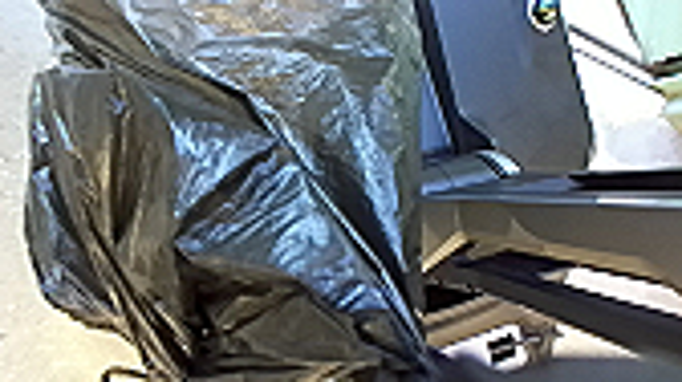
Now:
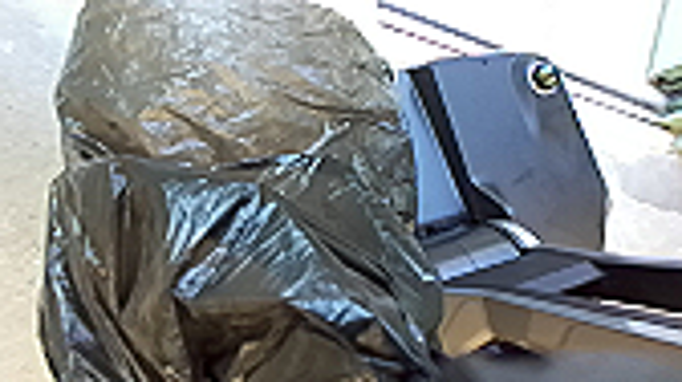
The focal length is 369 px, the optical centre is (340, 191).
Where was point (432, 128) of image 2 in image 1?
[423, 58]
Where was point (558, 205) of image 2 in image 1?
[542, 145]
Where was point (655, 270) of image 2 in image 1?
[630, 178]
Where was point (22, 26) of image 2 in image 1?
out of view
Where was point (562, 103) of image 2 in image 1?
[559, 40]
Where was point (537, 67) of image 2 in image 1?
[538, 0]
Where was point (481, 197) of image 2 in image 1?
[466, 128]
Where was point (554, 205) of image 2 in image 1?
[538, 144]
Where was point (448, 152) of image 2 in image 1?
[437, 82]
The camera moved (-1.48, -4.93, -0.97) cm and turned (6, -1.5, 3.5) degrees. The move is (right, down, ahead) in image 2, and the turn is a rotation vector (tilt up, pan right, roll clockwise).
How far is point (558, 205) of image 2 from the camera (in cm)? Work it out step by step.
In image 1: (542, 145)
Lens distortion: small
Corrected for the turn = (542, 145) rotated by (-6, 1.5, -3.5) degrees = (551, 171)
Parallax in y = 171 - 205 = -34 px
Pixels from centre = 171 - 191 = -20 px
Depth = (focal length * move down - pixels from centre * move ahead) / parallax = (369 * (-4.93) - (-20) * (-0.97)) / (-34) = (-1819.17 - 19.4) / (-34) = -1838.57 / (-34) = 54.1 cm
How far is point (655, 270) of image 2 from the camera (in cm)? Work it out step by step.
In image 1: (630, 178)
Lens distortion: small
Corrected for the turn = (630, 178) rotated by (-6, 1.5, -3.5) degrees = (646, 198)
Parallax in y = 198 - 270 = -72 px
Pixels from centre = 198 - 191 = 7 px
Depth = (focal length * move down - pixels from centre * move ahead) / parallax = (369 * (-4.93) - 7 * (-0.97)) / (-72) = (-1819.17 - (-6.79)) / (-72) = -1812.38 / (-72) = 25.2 cm
